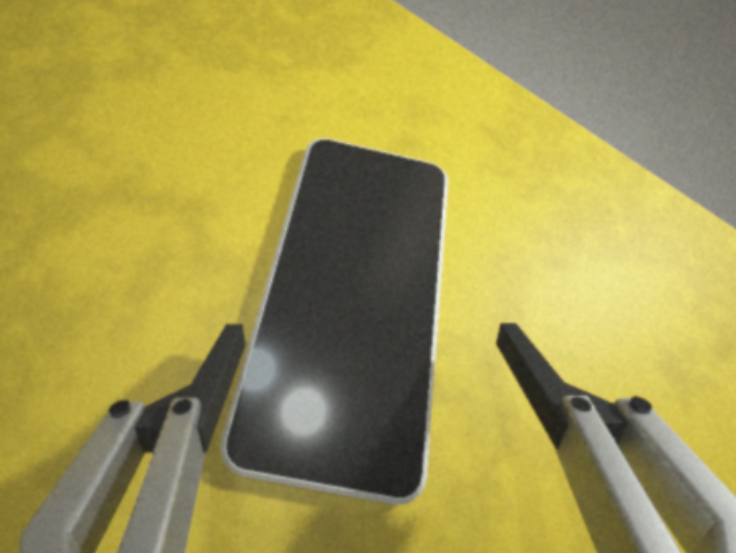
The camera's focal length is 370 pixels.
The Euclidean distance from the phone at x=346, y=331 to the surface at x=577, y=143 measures 0.173 m.
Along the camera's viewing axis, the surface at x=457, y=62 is 0.223 m out.
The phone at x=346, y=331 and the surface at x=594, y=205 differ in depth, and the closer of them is the phone at x=346, y=331.
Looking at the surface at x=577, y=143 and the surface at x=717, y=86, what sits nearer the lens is the surface at x=577, y=143.
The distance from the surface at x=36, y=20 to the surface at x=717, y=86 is 1.984 m.
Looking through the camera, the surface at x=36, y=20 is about 0.180 m away.
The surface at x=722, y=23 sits 1.605 m from the camera.
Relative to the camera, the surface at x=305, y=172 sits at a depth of 0.163 m.
